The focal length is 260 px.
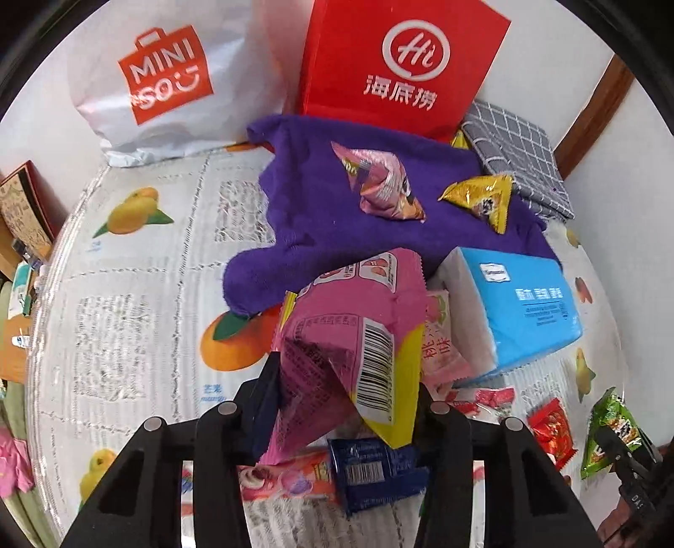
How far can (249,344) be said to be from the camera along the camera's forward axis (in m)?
0.160

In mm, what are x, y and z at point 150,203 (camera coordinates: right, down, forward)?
(-176, -86, 195)

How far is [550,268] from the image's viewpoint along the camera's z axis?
181mm

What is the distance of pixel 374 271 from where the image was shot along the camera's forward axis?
12.2cm

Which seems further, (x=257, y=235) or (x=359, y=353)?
(x=257, y=235)

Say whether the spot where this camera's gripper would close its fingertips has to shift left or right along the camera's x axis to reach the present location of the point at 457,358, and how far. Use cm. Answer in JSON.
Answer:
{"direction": "right", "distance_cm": 7.9}

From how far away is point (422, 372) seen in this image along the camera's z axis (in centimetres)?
14.7

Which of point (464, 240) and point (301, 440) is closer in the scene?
point (301, 440)

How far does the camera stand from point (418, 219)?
0.789 feet

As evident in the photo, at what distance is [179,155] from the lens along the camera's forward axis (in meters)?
0.237

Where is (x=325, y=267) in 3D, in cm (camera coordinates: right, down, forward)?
(-0.4, -1.6, 16.4)

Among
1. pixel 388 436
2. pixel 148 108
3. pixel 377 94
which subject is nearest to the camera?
pixel 388 436

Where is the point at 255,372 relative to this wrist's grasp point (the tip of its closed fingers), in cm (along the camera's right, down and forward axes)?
(-4.8, 1.5, 2.2)

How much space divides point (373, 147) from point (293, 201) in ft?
0.566

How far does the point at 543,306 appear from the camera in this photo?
0.152 metres

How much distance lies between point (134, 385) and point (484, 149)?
47.5 centimetres

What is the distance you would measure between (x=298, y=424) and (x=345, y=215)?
0.178 metres

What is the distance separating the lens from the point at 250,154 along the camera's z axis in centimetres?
25.3

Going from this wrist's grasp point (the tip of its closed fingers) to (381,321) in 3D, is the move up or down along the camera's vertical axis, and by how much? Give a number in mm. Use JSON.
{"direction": "up", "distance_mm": 24}

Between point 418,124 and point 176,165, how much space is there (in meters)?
0.310

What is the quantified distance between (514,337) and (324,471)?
14.1cm

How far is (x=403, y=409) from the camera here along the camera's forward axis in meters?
0.073

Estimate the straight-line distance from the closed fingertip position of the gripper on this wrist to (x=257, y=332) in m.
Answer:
0.060

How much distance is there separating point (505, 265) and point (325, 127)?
245 mm

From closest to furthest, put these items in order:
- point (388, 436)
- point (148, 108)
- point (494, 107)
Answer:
1. point (388, 436)
2. point (148, 108)
3. point (494, 107)

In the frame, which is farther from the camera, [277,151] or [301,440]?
[277,151]

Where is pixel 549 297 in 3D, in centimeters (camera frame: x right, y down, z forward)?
(18.1, 0.4, 15.9)
